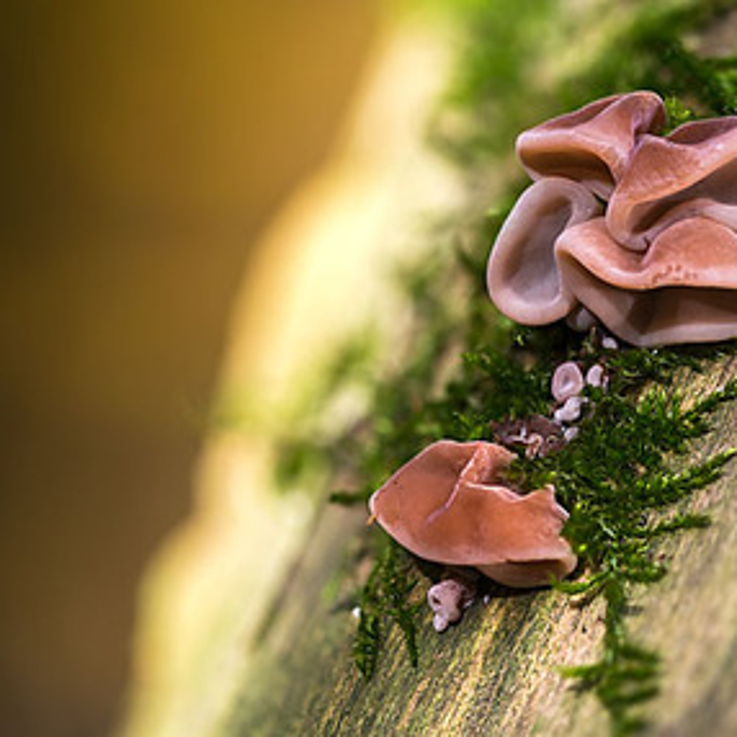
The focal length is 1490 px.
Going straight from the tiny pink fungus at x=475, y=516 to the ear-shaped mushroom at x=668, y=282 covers 49 millimetres.
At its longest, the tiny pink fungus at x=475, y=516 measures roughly 33 millimetres.
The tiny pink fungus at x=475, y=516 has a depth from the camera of 240 millimetres.
